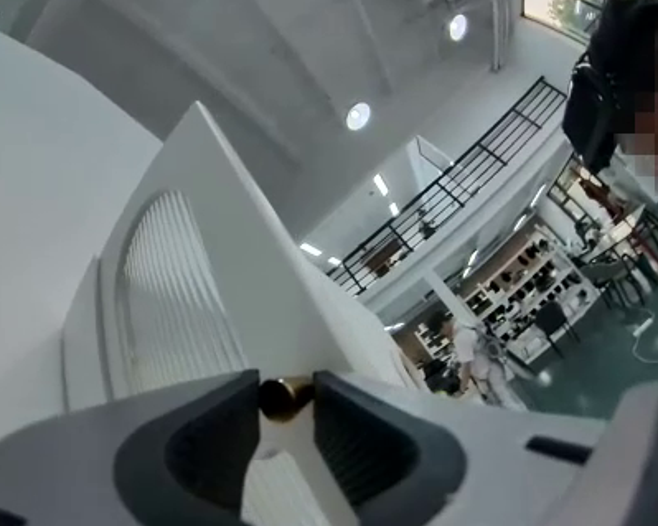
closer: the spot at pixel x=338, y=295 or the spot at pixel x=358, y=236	The spot at pixel x=338, y=295
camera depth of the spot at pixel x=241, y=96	3.68 metres
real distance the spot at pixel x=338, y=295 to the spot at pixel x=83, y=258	1.99 metres
